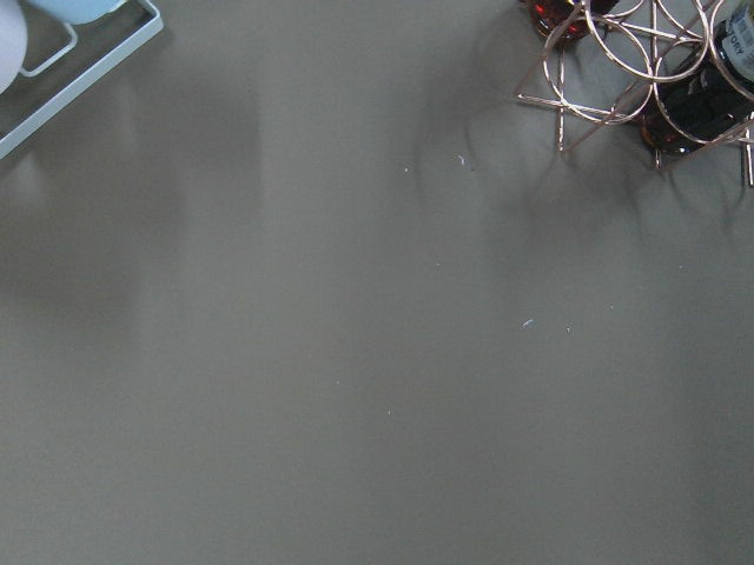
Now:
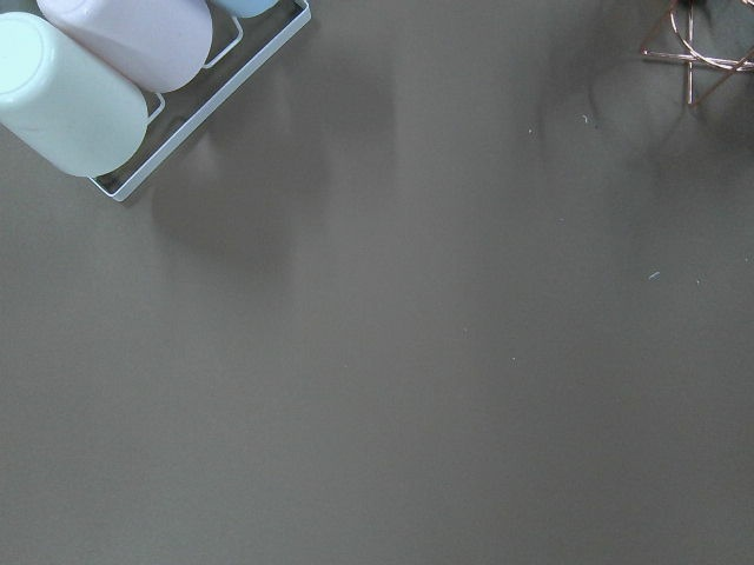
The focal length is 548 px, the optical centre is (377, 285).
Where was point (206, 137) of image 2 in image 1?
[29, 156]
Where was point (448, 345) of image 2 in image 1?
[317, 403]
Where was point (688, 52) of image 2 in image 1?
[559, 99]
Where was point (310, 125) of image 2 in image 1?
[160, 150]
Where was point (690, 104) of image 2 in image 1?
[562, 150]
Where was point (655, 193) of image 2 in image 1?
[529, 239]
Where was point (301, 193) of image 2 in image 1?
[147, 229]
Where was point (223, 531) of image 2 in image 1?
out of view
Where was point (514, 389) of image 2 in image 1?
[388, 448]
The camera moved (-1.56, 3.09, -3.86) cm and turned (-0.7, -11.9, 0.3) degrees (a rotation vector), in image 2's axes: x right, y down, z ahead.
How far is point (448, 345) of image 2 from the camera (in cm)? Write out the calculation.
In image 1: (317, 403)
Lens distortion: small
Corrected for the turn = (317, 403) rotated by (0.7, 11.9, -0.3) degrees = (432, 396)
Disparity in y = 396 - 345 = 51 px
Pixels from centre = 396 - 285 = 111 px
Depth = (focal length × move down - pixels from centre × move ahead) / disparity = (548 × 3.09 - 111 × (-3.86)) / 51 = (1693.32 - (-428.46)) / 51 = 2121.78 / 51 = 41.6 cm
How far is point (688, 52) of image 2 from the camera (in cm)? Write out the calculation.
In image 1: (559, 99)
Lens distortion: small
Corrected for the turn = (559, 99) rotated by (0.7, 11.9, -0.3) degrees = (697, 71)
Disparity in y = 71 - 52 = 19 px
Pixels from centre = 71 - 285 = -214 px
Depth = (focal length × move down - pixels from centre × move ahead) / disparity = (548 × 3.09 - (-214) × (-3.86)) / 19 = (1693.32 - 826.04) / 19 = 867.28 / 19 = 45.6 cm
